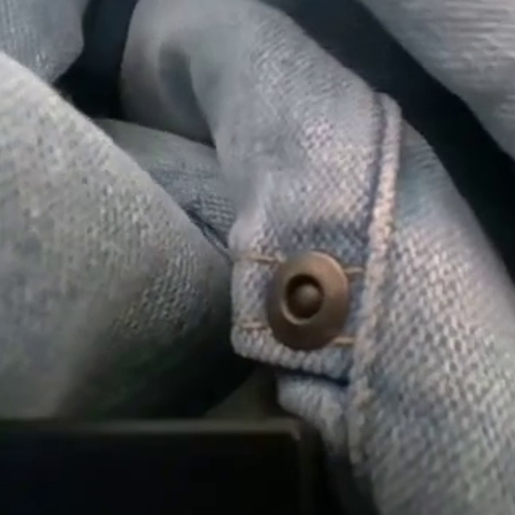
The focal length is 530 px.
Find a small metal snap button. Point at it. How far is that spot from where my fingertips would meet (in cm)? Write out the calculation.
Where the fingertips would meet: at (372, 320), depth: about 10.9 cm
Small metal snap button: at (307, 299), depth: about 6.5 cm
Forward = object depth - fingertip depth = 6.5 - 10.9 = -4.4 cm
Right of the fingertips: about -1.2 cm
Down from the fingertips: about -1.0 cm
Straight-line distance = sqrt(forward^2 + right^2 + down^2) = sqrt((-4.4)^2 + (-1.2)^2 + (-1.0)^2) = 4.7 cm
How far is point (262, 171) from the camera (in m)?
0.071
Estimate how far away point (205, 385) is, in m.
0.085
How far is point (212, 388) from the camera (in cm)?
8.6
